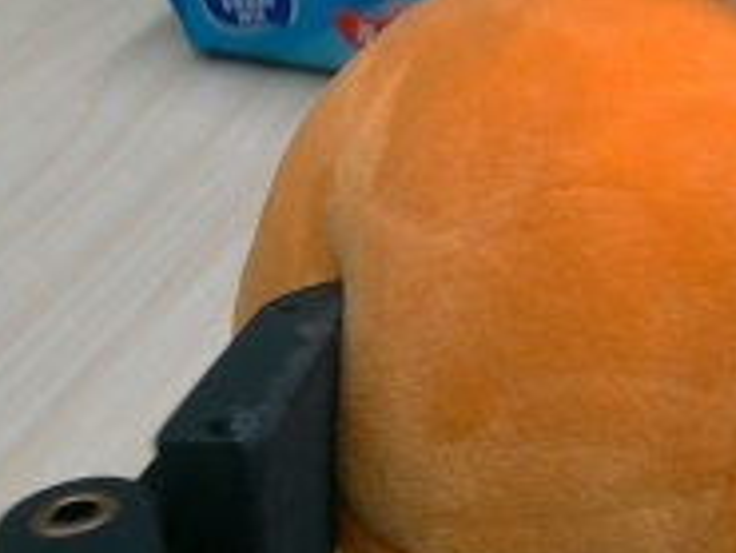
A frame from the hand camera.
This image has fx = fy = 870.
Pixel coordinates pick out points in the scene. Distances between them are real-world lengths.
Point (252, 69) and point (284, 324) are 10 in apart.
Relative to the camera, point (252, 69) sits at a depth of 13 in.
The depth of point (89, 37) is 14 in.
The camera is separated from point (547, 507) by 3 in.
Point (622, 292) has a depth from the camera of 3 in.
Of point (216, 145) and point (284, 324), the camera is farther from point (216, 145).
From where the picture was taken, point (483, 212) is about 3 in away.
